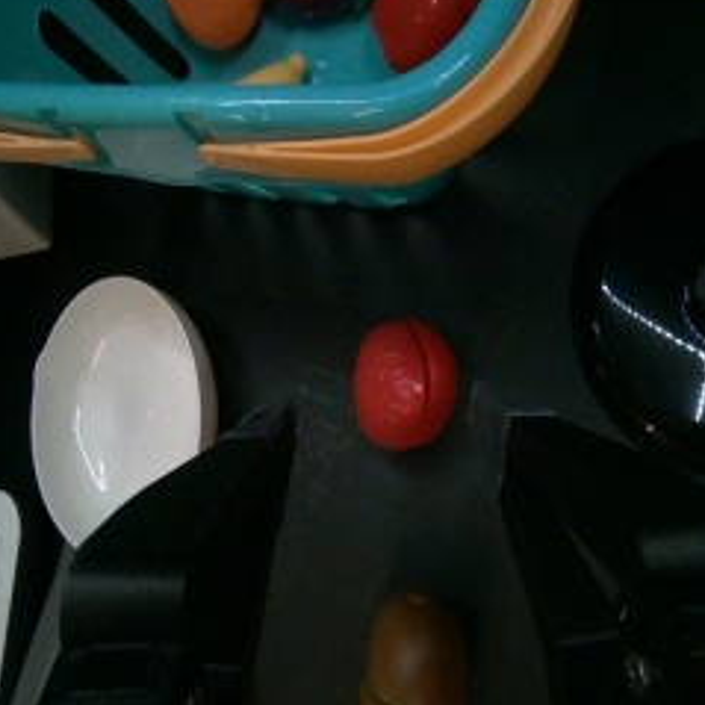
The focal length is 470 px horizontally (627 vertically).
Operator: how far apart the red tomato at (402, 384) and point (122, 682)
Robot: about 13.8 cm
Operator: Between point (556, 190) and point (443, 137), which is further from where the shot was taken?
Robot: point (556, 190)
Operator: the depth at point (122, 682)?
Robot: about 6.7 cm
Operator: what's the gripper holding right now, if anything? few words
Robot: nothing, jaws are open
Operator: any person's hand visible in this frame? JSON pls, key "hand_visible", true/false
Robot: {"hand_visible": false}
Operator: is point (57, 355) behind the red tomato at (402, 384) depth-wise
Robot: yes
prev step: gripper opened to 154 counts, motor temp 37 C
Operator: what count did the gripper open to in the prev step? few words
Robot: 154 counts
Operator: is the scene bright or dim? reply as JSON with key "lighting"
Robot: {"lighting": "dim"}
